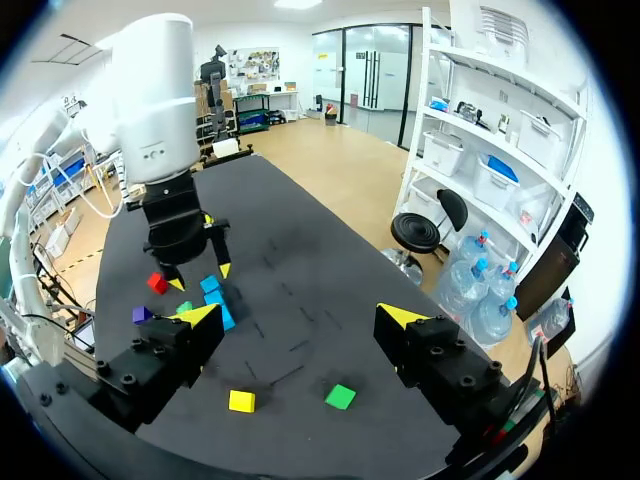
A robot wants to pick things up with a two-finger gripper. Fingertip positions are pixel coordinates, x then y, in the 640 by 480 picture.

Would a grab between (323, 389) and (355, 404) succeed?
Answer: Yes

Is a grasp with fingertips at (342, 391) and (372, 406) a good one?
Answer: No

